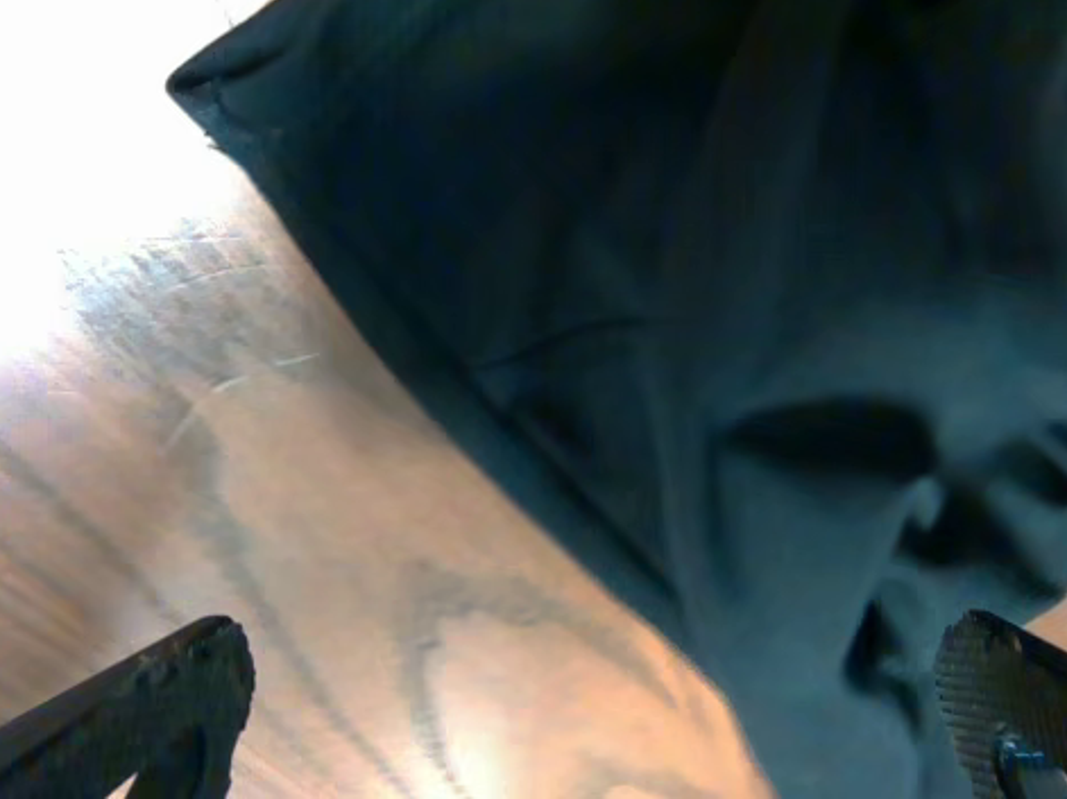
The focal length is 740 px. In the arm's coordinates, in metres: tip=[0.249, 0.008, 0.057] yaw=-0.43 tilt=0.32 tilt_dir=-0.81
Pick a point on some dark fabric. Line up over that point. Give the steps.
Dark fabric: pixel (698, 218)
Spot straight below the gripper: (493, 378)
Gap right in the picture: about 0.042 m
Gap up in the picture: about 0.031 m
Picture right, in the arm's axes = (cos(yaw), sin(yaw)) = (cos(-0.43), sin(-0.43)) = (0.909, -0.417)
Picture up, in the arm's axes = (-sin(yaw), cos(yaw)) = (0.417, 0.909)
Move = gap right * picture right + gap up * picture up = 0.042 * (0.909, -0.417) + 0.031 * (0.417, 0.909) = (0.051, 0.011) m
New position = tip + move = (0.249, 0.008) + (0.051, 0.011) = (0.300, 0.019) m
Length of the move = sqrt(0.051^2 + 0.011^2) = 0.052 m
Lined up already (within 0.02 m)? 0.052 >= 0.02, so no
